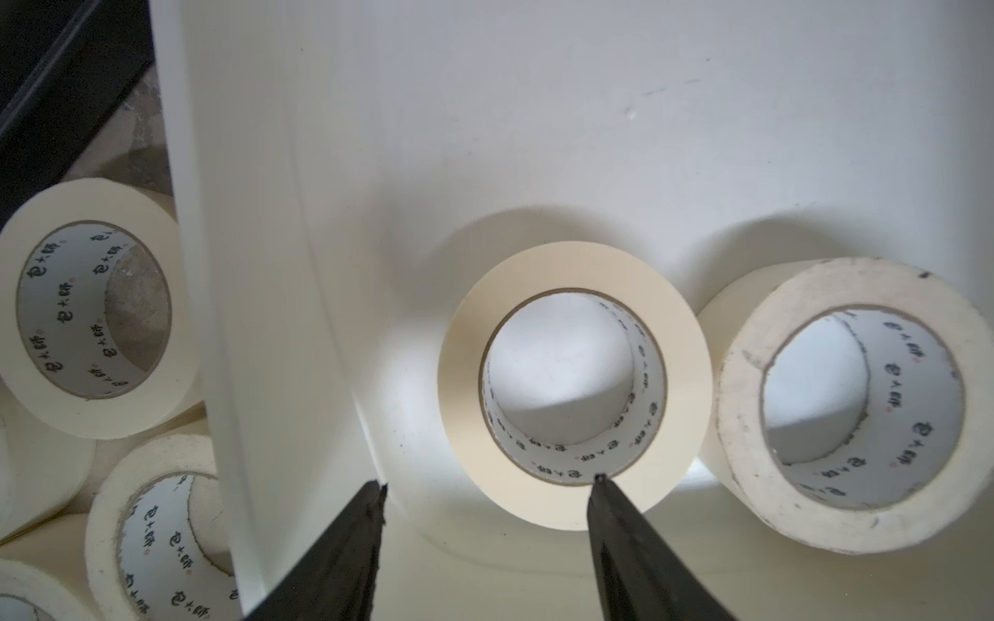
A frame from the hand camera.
| left/right shift for the art tape roll at 533,475 | 17 mm to the right |
| the art tape roll at 533,475 distance from viewpoint | 152 mm |
